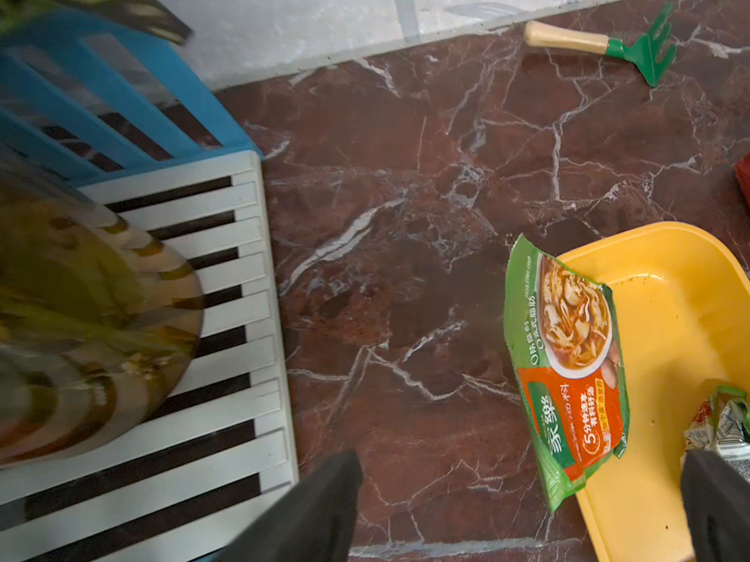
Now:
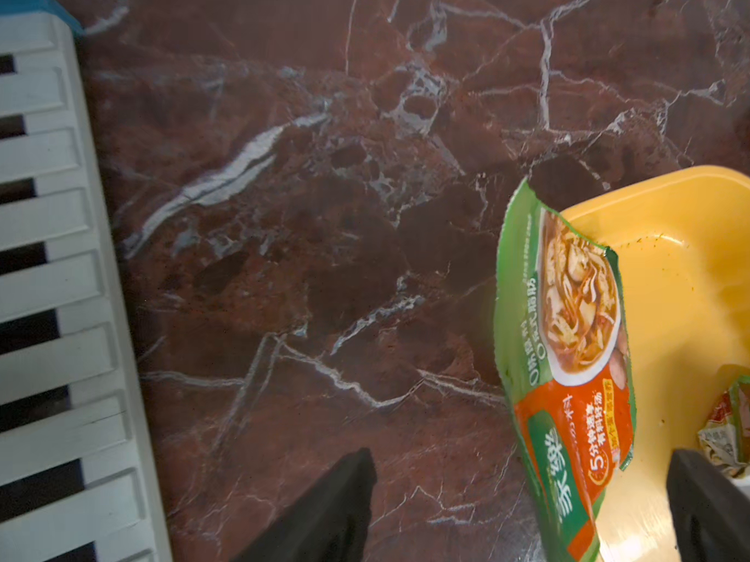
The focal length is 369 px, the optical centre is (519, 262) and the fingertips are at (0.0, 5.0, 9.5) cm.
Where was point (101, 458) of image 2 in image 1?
[265, 419]
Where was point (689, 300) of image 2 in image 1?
[675, 325]
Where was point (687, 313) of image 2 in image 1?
[674, 336]
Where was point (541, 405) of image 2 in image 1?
[538, 379]
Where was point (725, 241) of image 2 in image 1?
[696, 278]
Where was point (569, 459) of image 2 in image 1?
[563, 423]
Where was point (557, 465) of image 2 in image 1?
[550, 418]
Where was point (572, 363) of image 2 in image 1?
[568, 361]
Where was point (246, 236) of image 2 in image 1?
[352, 280]
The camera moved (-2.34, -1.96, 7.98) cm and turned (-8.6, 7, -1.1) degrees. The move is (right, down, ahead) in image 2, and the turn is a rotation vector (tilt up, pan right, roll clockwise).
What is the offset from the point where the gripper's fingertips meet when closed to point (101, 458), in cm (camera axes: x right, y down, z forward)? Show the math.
In image 1: (265, 419)
Lens distortion: small
Corrected for the turn = (265, 419) rotated by (8.6, -7, 1.1) degrees = (206, 363)
Parallax in x = 206 − 101 = 105 px
Pixels from centre = 206 − 519 = -313 px
Depth = (focal length × move right − pixels from centre × move ahead) ÷ parallax = (369 × (-2.34) − (-313) × 7.98) ÷ 105 = (-863.46 − (-2497.74)) ÷ 105 = 1634.28 ÷ 105 = 15.6 cm
Right of the camera ≈ -17.7 cm
Down from the camera ≈ 7.8 cm
Offset = (right, down, depth) − fingertips = (-17.7, 7.8, 15.6) − (0.0, 5.0, 9.5) = (-17.7, 2.8, 6.1) cm
Between the fingers? no
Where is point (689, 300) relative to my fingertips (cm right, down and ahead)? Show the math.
In image 1: (675, 325)
Lens distortion: small
Corrected for the turn = (675, 325) rotated by (8.6, -7, 1.1) degrees = (622, 270)
Parallax in x = 622 − 689 = -67 px
Pixels from centre = 622 − 519 = 103 px
Depth = (focal length × move right − pixels from centre × move ahead) ÷ parallax = (369 × (-2.34) − 103 × 7.98) ÷ (-67) = (-863.46 − 821.94) ÷ (-67) = -1685.4 ÷ (-67) = 25.2 cm
Right of the camera ≈ 11.5 cm
Down from the camera ≈ 2.4 cm
Offset = (right, down, depth) − fingertips = (11.5, 2.4, 25.2) − (0.0, 5.0, 9.5) = (11.5, -2.6, 15.7) cm
Between the fingers? no
